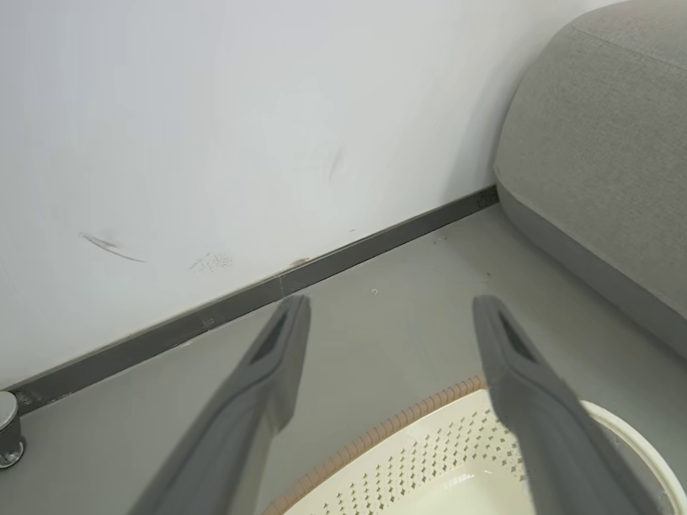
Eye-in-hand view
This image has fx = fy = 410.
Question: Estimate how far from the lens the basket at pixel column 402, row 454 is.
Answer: 0.341 metres

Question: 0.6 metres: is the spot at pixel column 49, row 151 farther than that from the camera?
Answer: no

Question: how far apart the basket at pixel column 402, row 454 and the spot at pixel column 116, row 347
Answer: 0.350 metres

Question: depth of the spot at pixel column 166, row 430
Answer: 0.471 metres

